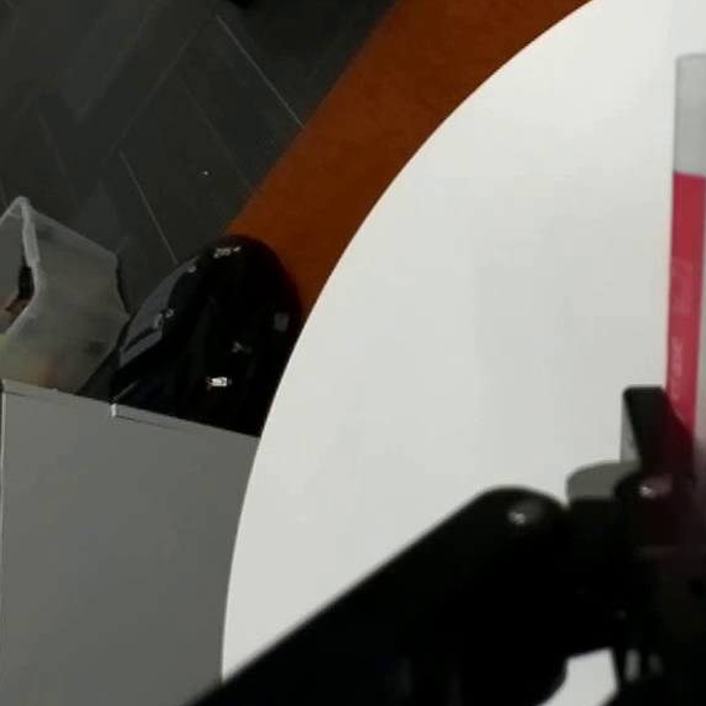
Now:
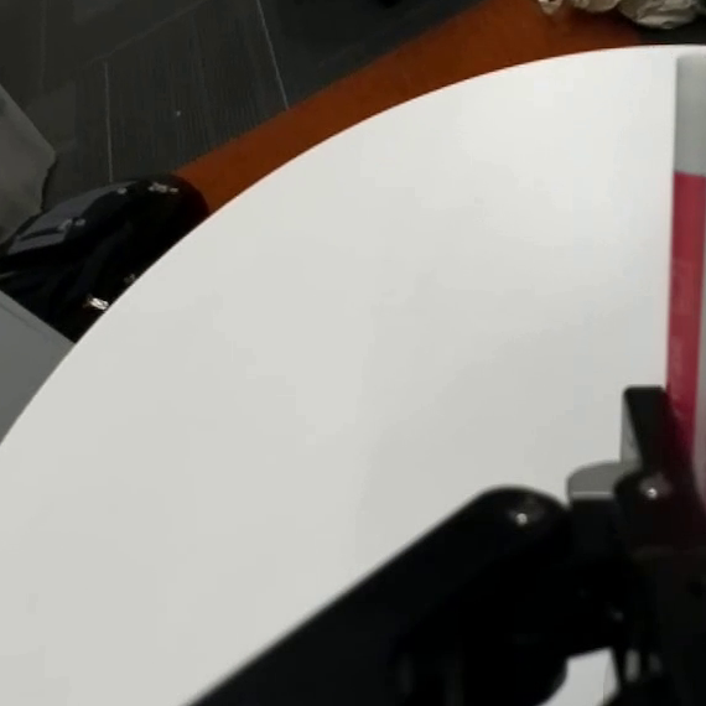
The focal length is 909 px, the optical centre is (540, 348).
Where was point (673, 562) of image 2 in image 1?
on the gripper
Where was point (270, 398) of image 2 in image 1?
[460, 454]
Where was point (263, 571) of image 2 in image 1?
hidden
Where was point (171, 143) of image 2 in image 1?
[212, 203]
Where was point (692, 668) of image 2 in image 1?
on the gripper
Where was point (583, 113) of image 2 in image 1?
[648, 47]
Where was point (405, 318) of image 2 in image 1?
[558, 330]
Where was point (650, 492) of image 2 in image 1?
on the gripper
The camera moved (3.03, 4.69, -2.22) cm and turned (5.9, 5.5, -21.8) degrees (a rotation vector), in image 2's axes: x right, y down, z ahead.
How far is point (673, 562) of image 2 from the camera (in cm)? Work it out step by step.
Same point in image 1: it moves with the camera, so can't triangulate
Estimated depth ≈ 10.2 cm
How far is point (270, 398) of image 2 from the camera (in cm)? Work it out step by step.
Same point in image 1: (460, 454)
Lens distortion: small
Without the rotation = (460, 454) rotated by (-5.9, -5.5, 21.8) degrees = (318, 495)
Shift in y = 495 − 398 = 97 px
Pixels from centre = 495 − 348 = 147 px
Depth = (focal length × move down − pixels from centre × move ahead) / shift = (909 × 4.69 − 147 × (-2.22)) / 97 = (4263.21 − (-326.34)) / 97 = 4589.55 / 97 = 47.3 cm
